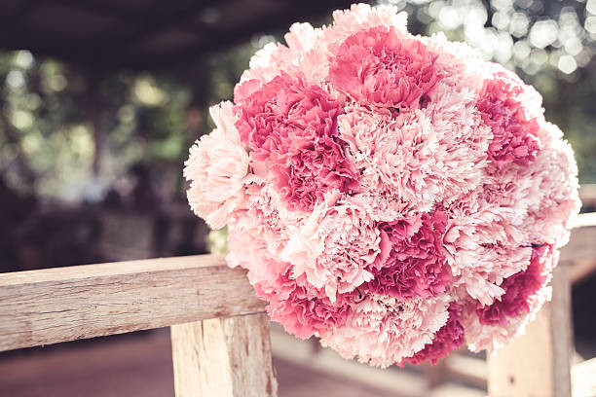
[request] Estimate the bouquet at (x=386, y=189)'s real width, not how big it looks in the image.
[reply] 235 mm.
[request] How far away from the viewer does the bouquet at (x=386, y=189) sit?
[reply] 495 mm.
